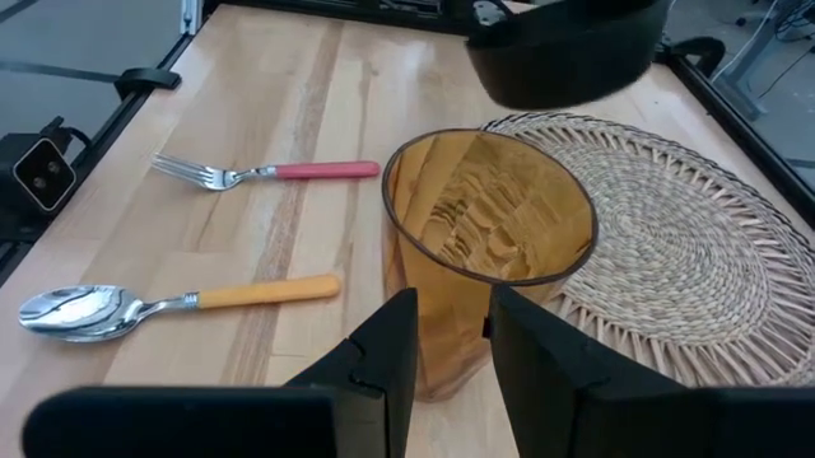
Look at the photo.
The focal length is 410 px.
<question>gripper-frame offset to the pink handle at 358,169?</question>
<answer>left by 0.060 meters, down by 0.028 meters, forward by 0.292 meters</answer>
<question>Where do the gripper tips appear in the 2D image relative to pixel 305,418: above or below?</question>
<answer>above</answer>
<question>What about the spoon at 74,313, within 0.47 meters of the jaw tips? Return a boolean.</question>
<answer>true</answer>
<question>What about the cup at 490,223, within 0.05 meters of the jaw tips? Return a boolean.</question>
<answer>false</answer>
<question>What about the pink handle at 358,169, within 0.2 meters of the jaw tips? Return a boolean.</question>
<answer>false</answer>
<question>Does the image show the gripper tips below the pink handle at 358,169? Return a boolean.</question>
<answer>true</answer>
